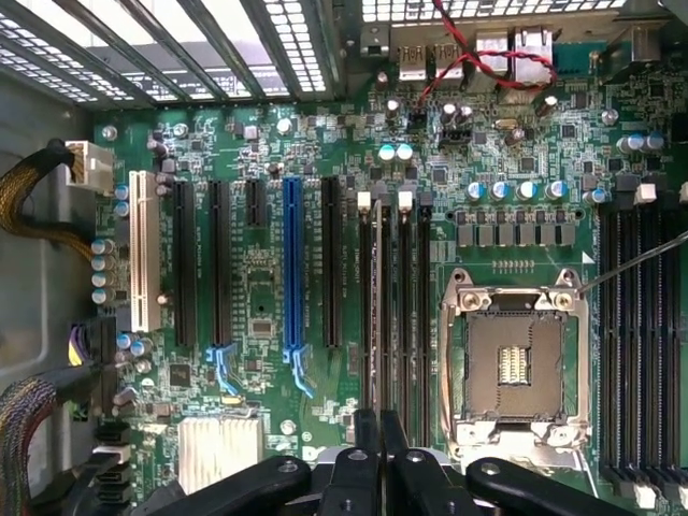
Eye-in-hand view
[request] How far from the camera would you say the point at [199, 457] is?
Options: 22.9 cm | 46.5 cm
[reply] 22.9 cm
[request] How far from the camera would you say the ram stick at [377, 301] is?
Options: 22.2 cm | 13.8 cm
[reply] 22.2 cm
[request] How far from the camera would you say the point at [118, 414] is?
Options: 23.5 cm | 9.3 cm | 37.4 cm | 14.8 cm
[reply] 23.5 cm
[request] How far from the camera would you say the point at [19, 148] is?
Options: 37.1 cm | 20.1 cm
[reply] 20.1 cm
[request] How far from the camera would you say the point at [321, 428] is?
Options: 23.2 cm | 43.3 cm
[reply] 23.2 cm
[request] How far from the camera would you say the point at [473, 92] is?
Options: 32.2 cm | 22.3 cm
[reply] 22.3 cm
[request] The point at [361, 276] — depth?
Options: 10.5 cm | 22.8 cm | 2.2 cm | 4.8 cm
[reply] 22.8 cm
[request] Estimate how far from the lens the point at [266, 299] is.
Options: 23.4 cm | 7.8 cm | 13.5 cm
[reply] 23.4 cm
